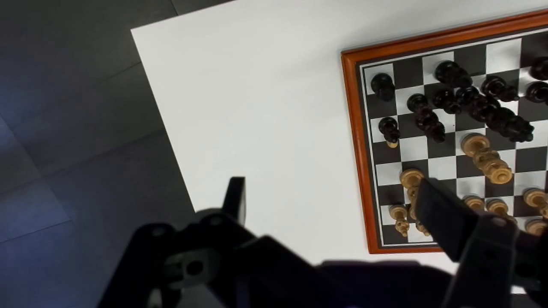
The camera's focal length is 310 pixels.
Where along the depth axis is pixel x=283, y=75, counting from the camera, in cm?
41cm
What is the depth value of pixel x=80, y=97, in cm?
138cm
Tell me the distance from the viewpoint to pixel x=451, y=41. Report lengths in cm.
35cm
